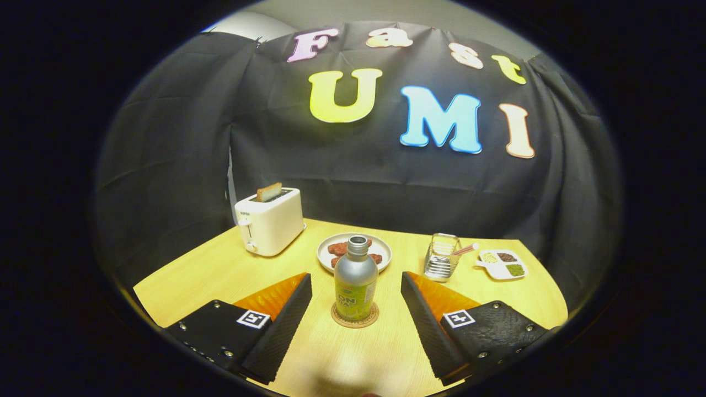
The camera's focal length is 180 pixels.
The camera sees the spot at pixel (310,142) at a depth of 708 millimetres.
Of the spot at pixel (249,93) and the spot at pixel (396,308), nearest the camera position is the spot at pixel (396,308).
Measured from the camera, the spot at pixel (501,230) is 571 millimetres away.
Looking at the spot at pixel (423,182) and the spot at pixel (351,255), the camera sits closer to the spot at pixel (351,255).
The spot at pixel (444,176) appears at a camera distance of 599 millimetres.
